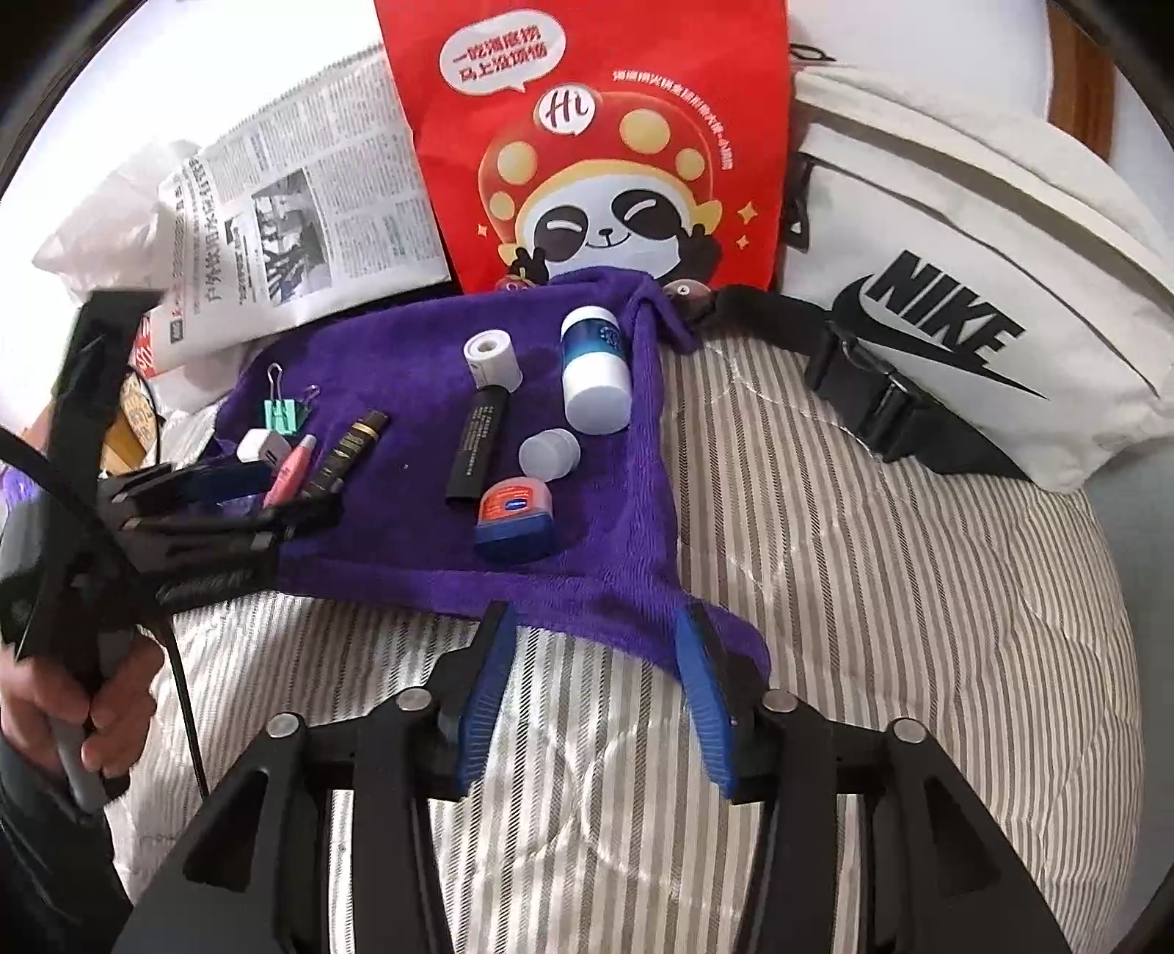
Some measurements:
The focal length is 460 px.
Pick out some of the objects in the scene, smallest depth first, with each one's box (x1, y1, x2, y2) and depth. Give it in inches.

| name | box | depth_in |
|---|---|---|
| purple towel | [216, 269, 696, 673] | 6.1 |
| blue vaseline jar | [474, 476, 555, 564] | 7.4 |
| white pill bottle | [561, 306, 632, 435] | 8.3 |
| black tube | [445, 385, 510, 503] | 8.9 |
| white tape roll | [464, 329, 522, 393] | 9.5 |
| green binder clip | [264, 363, 301, 437] | 10.7 |

